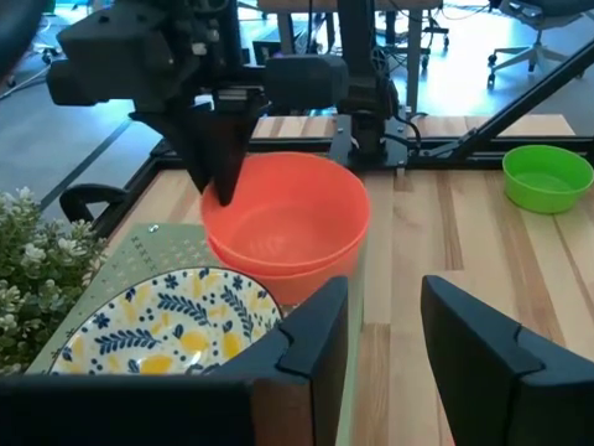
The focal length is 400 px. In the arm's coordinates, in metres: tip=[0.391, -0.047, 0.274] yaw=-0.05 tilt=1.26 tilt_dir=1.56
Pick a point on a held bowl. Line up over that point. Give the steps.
Held bowl: pixel (284, 216)
Where the gripper would land: below the image
Gap right in the image ≈ -0.075 m
Gap up in the image ≈ 0.185 m
Image right, in the arm's axes = (cos(yaw), sin(yaw)) = (cos(-0.05), sin(-0.05)) = (0.999, -0.050)
Image up, in the arm's axes = (-sin(yaw), cos(yaw)) = (0.050, 0.999)
Move = gap right · image right + gap up · image up = -0.075 · (0.999, -0.050) + 0.185 · (0.050, 0.999) = (-0.066, 0.189) m
New position = tip + move = (0.391, -0.047) + (-0.066, 0.189) = (0.325, 0.142) m
Distance to move = √((-0.066)² + 0.189²) = 0.200 m
Lined up already (within 0.02 m)? 0.200 ≥ 0.02, so no
